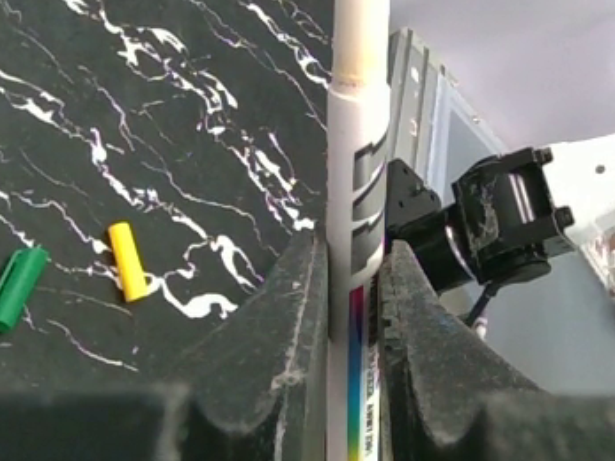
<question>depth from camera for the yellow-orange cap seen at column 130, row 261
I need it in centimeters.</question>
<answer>41.6</answer>
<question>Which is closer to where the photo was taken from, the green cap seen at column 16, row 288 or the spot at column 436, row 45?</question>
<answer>green cap seen at column 16, row 288</answer>
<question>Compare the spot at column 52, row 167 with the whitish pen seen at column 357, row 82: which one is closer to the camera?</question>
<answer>whitish pen seen at column 357, row 82</answer>
